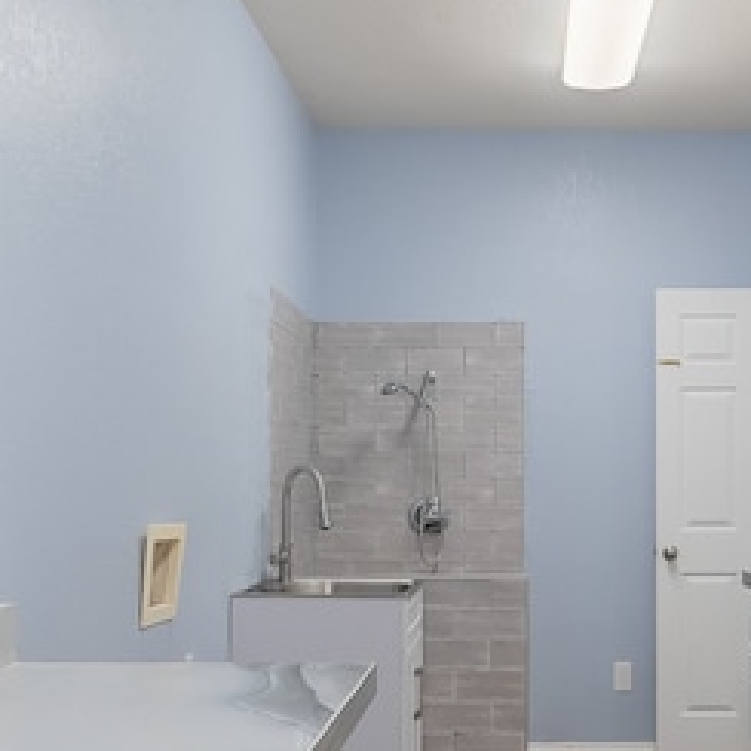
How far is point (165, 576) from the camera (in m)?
3.15
